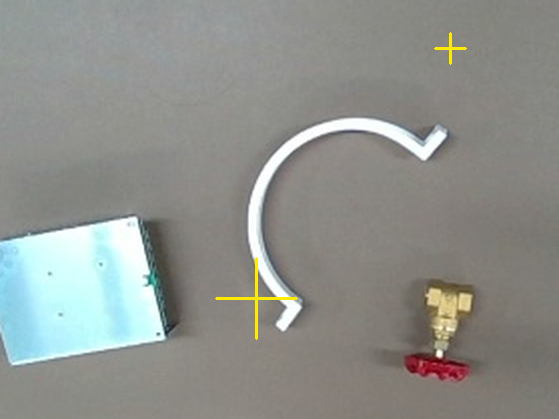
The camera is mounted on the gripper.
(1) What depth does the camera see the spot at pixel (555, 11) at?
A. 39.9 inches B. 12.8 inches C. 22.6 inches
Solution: C.
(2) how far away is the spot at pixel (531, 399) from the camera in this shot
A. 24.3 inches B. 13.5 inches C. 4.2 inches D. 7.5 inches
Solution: A.
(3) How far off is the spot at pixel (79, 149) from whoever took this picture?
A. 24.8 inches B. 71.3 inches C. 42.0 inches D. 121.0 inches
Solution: A.
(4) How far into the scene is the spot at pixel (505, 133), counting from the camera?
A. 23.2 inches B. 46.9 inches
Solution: A.
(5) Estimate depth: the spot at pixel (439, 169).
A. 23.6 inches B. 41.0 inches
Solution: A.
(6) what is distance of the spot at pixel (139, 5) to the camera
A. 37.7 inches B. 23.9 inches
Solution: B.
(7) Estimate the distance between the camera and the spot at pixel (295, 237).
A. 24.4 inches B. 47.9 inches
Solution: A.
